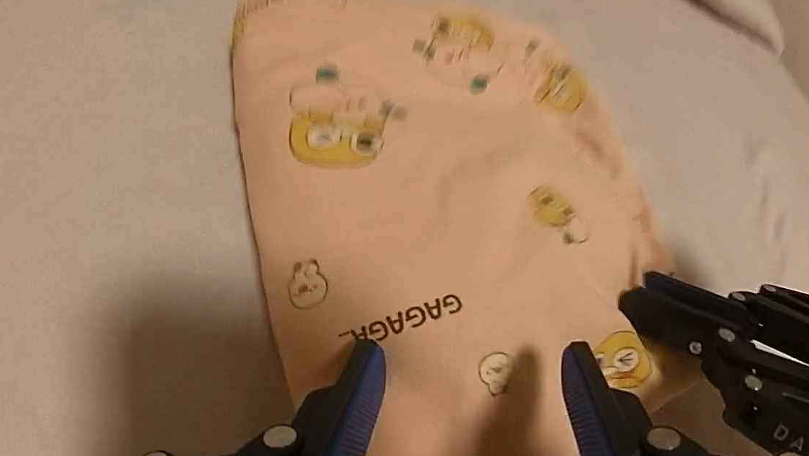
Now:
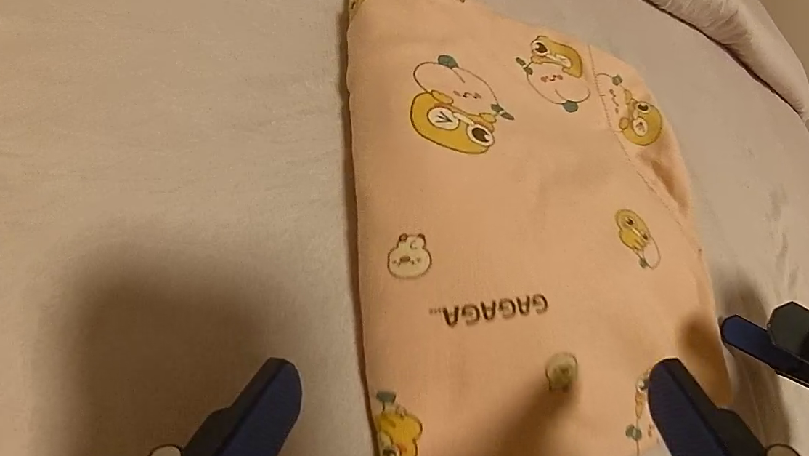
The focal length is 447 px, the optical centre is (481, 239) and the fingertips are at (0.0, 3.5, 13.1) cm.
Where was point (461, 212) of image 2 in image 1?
[348, 231]
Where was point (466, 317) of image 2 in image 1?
[374, 334]
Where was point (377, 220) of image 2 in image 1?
[271, 254]
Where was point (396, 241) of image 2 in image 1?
[291, 272]
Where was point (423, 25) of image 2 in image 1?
[301, 43]
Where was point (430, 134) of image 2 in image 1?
[310, 157]
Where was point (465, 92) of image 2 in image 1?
[346, 102]
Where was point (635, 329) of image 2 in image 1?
[569, 313]
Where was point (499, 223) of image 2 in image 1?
[391, 234]
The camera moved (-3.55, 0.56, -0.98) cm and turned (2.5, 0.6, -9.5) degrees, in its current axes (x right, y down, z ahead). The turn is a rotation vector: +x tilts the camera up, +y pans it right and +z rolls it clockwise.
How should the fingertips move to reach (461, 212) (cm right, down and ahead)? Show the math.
In image 1: (348, 231)
Lens distortion: small
Without the rotation = (348, 231) rotated by (-2.5, -0.6, 9.5) degrees = (345, 228)
Parallax in x = 345 − 461 = -116 px
Pixels from centre = 345 − 481 = -136 px
Depth = (focal length × move right − pixels from centre × move ahead) / parallax = (447 × (-3.55) − (-136) × (-0.98)) / (-116) = (-1586.85 − 133.28) / (-116) = -1720.13 / (-116) = 14.8 cm
Right of the camera = (x − centre x) × depth / focal length = (461 − 481) × 14.8 / 447 = -0.7 cm
Down from the camera = (y − centre y) × depth / focal length = (212 − 239) × 14.8 / 447 = -0.9 cm
Offset = (right, down, depth) − fingertips = (-0.7, -0.9, 14.8) − (0.0, 3.5, 13.1) = (-0.7, -4.4, 1.7) cm
Would the fingertips close on that exact spot? no
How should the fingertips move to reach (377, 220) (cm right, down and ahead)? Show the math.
In image 1: (271, 254)
Lens distortion: too large to triangulate
Depth ≈ 13.9 cm
Right of the camera = (x − centre x) × depth / focal length = (377 − 481) × 13.9 / 447 = -3.2 cm
Down from the camera = (y − centre y) × depth / focal length = (220 − 239) × 13.9 / 447 = -0.6 cm
Offset = (right, down, depth) − fingertips = (-3.2, -0.6, 13.9) − (0.0, 3.5, 13.1) = (-3.2, -4.1, 0.8) cm
Would the fingertips close on that exact spot? no
